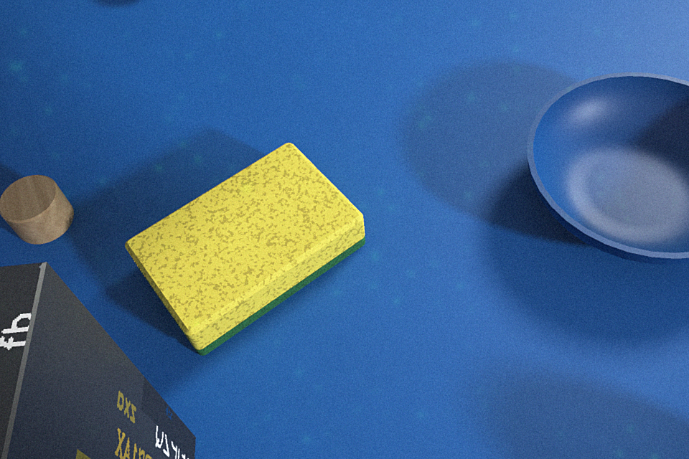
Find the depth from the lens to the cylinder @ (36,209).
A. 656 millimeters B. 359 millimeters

B. 359 millimeters

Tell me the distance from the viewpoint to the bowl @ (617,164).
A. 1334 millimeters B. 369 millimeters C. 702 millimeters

B. 369 millimeters

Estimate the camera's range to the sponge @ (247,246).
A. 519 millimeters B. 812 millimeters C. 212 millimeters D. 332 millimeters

D. 332 millimeters

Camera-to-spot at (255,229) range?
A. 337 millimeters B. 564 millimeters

A. 337 millimeters

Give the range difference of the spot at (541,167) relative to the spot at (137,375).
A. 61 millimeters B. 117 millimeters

B. 117 millimeters

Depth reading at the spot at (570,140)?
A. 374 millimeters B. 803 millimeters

A. 374 millimeters

